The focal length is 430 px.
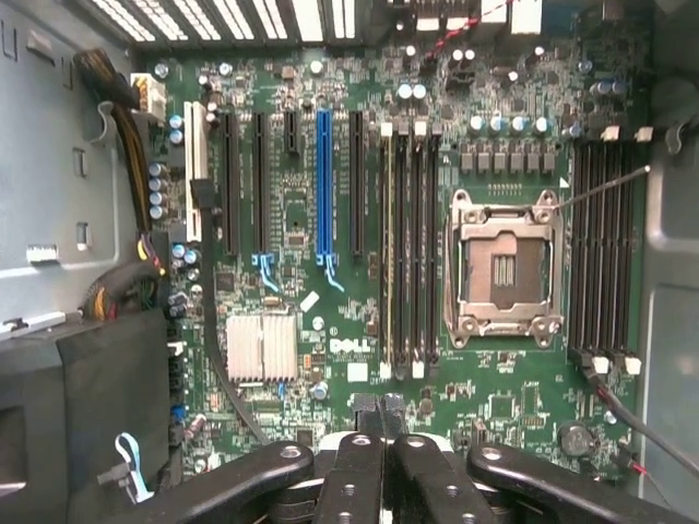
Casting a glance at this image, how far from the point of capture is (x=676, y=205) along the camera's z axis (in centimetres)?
25.8

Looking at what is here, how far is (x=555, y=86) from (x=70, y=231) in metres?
0.29

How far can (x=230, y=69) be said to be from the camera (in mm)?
274

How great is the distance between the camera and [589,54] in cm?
27.1

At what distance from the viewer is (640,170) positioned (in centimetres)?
26.3

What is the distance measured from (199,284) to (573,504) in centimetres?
25.1

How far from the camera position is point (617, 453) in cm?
28.8

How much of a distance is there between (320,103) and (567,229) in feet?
0.59

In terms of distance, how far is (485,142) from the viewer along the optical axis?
0.902 ft

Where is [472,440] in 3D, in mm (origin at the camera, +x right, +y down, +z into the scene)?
(84, 117, 289)

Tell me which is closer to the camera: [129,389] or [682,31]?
[129,389]

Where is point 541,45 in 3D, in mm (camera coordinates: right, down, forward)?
(122, -141, 270)

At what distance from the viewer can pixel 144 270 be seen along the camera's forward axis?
0.23m

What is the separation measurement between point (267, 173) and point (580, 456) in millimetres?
281

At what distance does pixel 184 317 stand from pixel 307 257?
0.303ft

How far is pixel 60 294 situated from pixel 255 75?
6.78 inches

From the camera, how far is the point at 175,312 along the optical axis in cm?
27.6

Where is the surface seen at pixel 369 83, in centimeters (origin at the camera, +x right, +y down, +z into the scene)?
(1.4, -11.8, 27.4)

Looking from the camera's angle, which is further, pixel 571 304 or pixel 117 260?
pixel 571 304

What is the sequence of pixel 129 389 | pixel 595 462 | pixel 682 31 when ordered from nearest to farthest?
pixel 129 389 < pixel 682 31 < pixel 595 462

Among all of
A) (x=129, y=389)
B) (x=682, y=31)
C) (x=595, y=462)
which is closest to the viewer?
(x=129, y=389)

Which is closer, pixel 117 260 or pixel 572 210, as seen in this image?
pixel 117 260

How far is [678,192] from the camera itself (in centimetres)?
25.6
